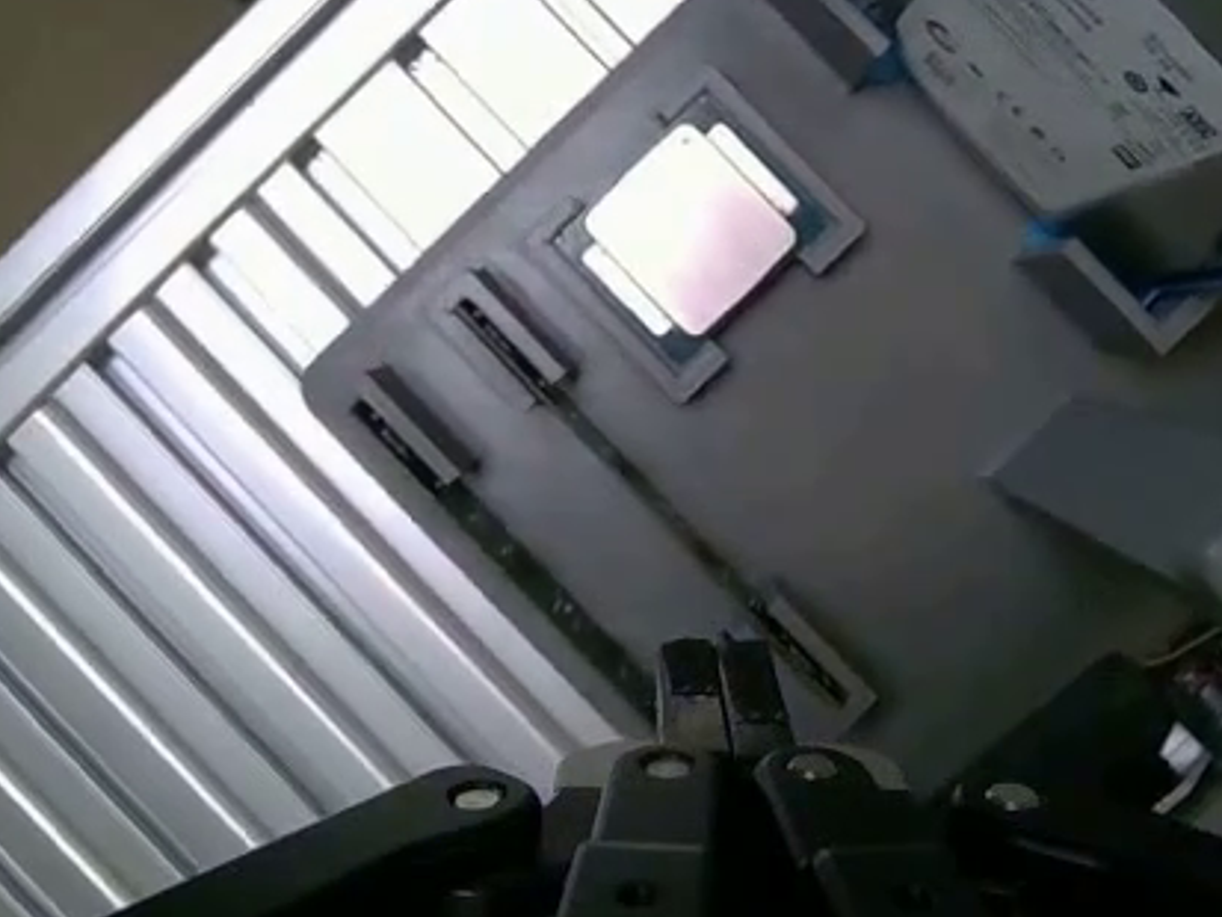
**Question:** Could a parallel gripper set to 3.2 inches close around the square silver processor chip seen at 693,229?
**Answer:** yes

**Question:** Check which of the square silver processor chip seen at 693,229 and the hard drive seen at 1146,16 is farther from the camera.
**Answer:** square silver processor chip

